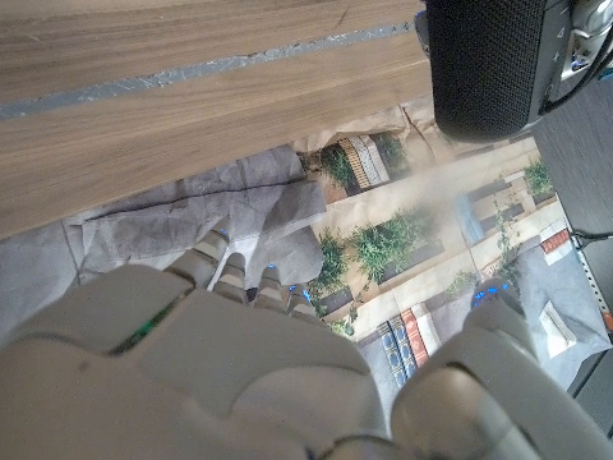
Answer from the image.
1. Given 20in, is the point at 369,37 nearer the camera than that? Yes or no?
yes
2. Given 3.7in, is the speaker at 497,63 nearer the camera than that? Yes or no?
no
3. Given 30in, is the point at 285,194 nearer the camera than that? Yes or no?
yes
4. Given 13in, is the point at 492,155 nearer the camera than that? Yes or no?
no
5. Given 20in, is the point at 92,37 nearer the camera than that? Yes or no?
yes
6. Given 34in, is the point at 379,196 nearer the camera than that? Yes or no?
yes
